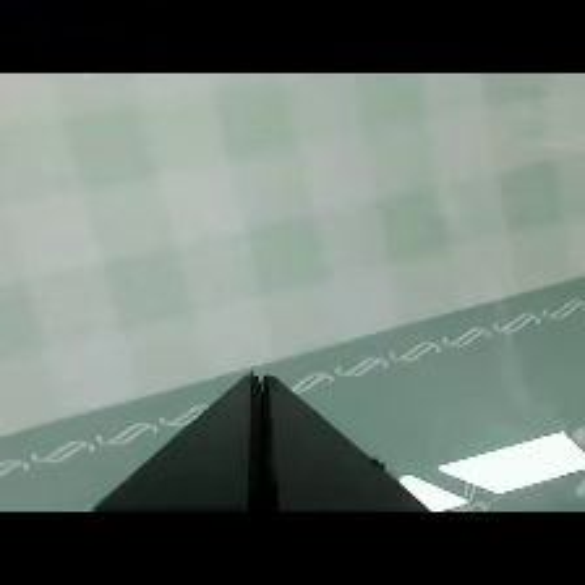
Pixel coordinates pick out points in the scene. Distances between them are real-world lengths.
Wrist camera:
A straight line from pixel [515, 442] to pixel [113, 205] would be 0.289 meters long.
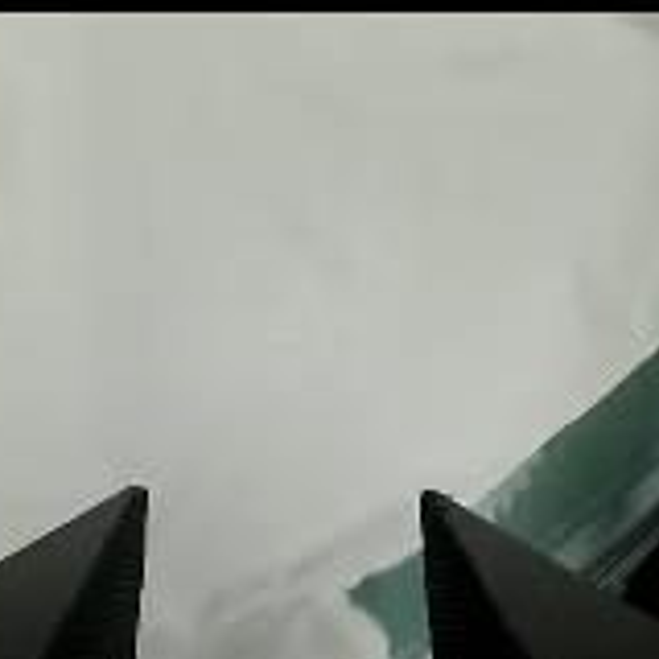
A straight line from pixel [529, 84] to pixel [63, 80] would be 0.245 meters long.
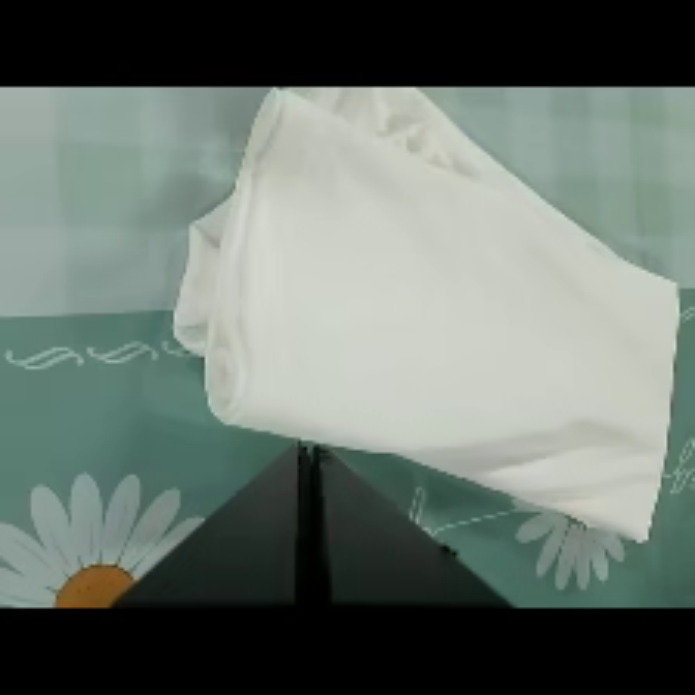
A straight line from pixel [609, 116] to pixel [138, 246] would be 0.348 meters long.
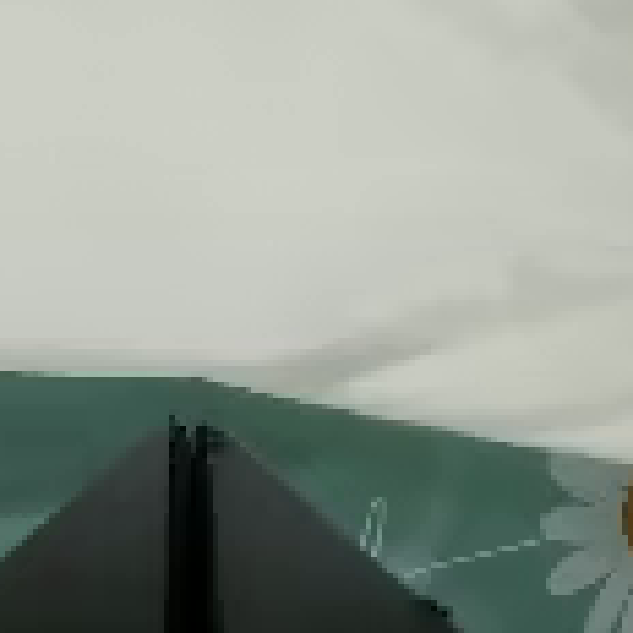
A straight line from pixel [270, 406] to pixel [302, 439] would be 0.016 meters long.
